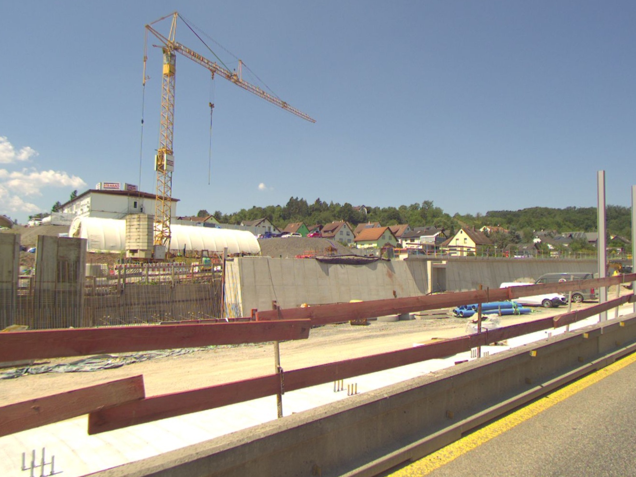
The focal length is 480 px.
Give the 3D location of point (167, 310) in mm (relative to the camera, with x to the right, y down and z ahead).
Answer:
(-10434, 4777, 32272)

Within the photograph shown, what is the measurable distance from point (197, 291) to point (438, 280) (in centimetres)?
2758

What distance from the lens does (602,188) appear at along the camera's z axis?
19.5 meters

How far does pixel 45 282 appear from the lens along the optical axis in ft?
83.4

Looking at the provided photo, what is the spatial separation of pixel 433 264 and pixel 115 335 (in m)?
33.1

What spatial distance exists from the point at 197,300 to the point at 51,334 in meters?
12.3

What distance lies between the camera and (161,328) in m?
26.3

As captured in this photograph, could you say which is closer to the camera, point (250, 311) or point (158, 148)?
point (250, 311)

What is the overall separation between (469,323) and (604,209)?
849 cm

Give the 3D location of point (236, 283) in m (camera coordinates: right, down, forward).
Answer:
(-5.74, 3.03, 32.92)

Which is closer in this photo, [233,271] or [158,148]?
[233,271]

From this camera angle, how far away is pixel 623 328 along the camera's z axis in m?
7.19

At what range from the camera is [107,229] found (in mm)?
57472

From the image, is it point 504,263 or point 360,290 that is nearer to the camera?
point 360,290

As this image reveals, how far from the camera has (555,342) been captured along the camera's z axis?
14.4 metres

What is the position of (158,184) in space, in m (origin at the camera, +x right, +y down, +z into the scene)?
(-15.75, -5.11, 45.80)

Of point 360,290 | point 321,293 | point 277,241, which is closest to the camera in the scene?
point 321,293

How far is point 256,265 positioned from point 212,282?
3.87 m

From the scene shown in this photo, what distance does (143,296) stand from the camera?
31043mm

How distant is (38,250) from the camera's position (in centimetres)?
2532

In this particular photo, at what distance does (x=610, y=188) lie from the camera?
64.0 feet

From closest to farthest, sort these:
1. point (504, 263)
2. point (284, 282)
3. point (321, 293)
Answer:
1. point (284, 282)
2. point (321, 293)
3. point (504, 263)

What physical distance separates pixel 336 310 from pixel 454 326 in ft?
30.0
